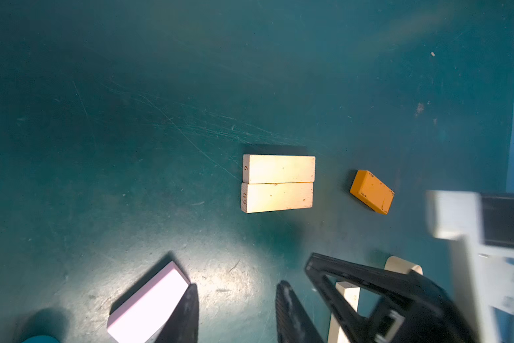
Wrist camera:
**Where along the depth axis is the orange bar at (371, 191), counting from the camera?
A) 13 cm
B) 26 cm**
B)

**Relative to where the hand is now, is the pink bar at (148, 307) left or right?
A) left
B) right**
A)

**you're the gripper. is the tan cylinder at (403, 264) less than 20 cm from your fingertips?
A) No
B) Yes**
A)

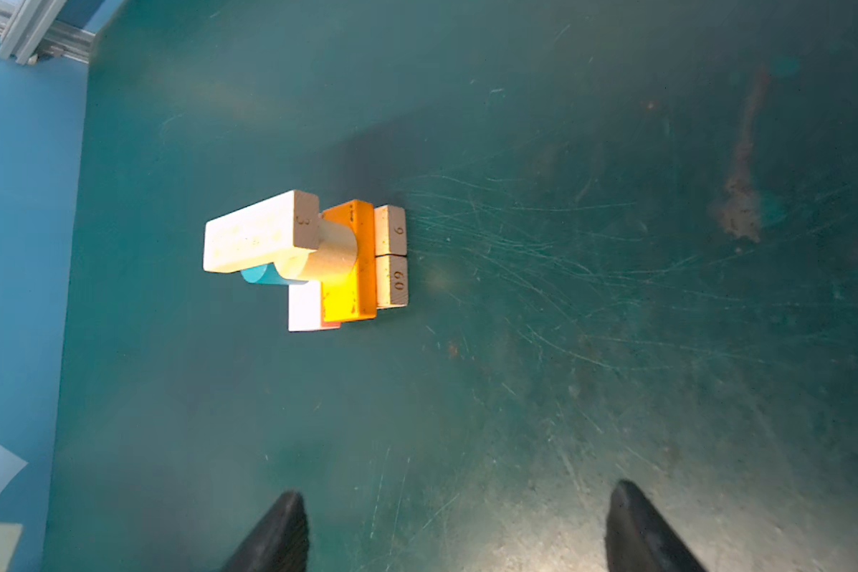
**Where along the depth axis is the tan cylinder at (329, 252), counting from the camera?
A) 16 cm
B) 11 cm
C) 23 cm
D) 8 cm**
C)

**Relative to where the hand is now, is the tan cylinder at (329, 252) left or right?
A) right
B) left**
B)

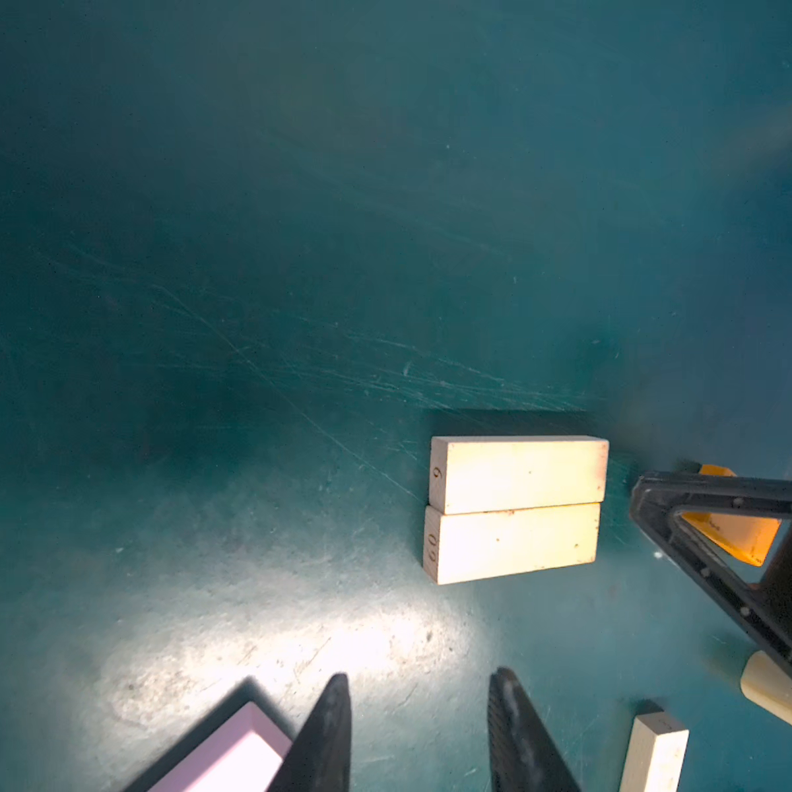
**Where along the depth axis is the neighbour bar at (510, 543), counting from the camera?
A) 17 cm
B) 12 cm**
A)

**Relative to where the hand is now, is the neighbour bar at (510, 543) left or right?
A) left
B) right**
B)

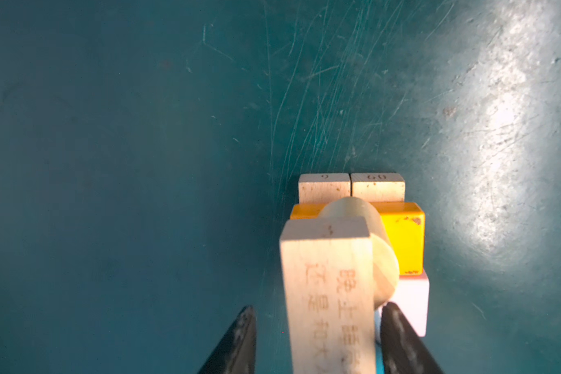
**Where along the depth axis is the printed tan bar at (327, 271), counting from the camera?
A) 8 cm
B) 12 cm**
A)

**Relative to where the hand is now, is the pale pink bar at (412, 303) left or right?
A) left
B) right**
B)

